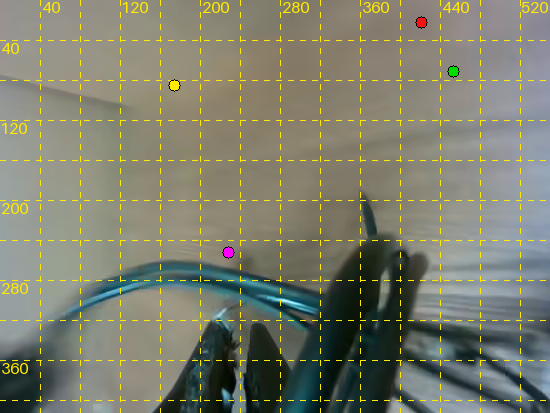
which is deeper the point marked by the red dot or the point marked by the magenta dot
point marked by the magenta dot

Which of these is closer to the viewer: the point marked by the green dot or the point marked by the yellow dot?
point marked by the green dot

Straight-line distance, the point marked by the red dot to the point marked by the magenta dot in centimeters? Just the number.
34.6

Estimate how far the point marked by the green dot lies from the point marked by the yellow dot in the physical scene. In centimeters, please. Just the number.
51.3

